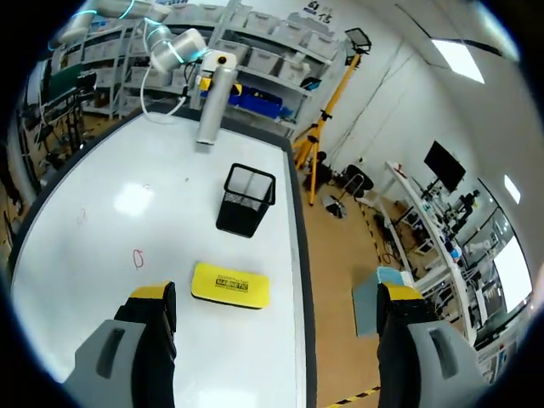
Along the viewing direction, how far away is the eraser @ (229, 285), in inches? approximately 8.8 inches
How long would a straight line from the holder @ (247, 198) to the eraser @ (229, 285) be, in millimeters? approximately 126 millimeters
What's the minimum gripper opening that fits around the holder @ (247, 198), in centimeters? approximately 7.0 centimeters
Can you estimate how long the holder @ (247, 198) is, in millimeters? approximately 120 millimeters
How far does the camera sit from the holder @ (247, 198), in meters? approximately 0.255 meters
